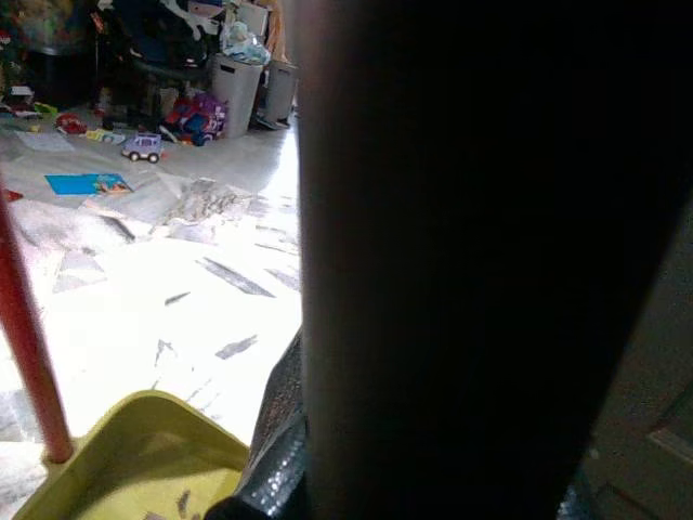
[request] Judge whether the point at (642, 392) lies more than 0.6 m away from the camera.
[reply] no
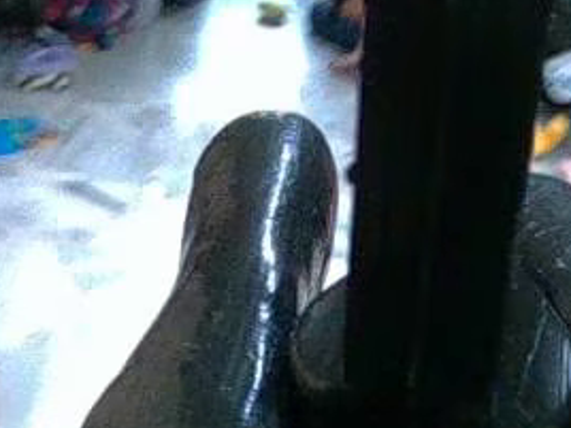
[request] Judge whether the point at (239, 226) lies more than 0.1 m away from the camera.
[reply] no
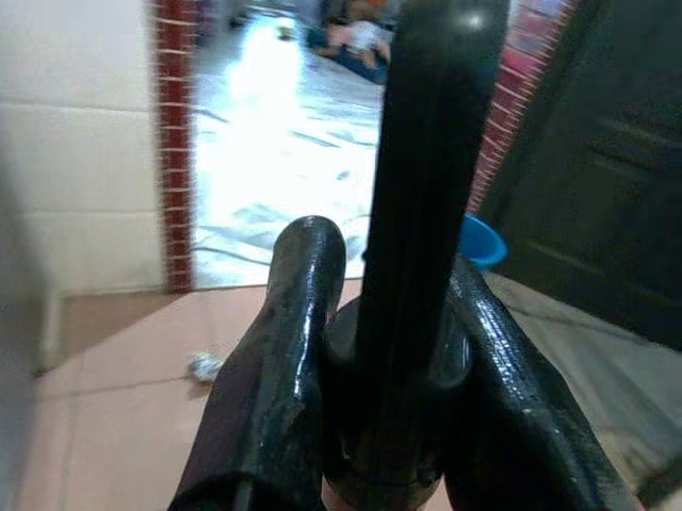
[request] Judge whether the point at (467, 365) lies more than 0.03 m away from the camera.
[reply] yes
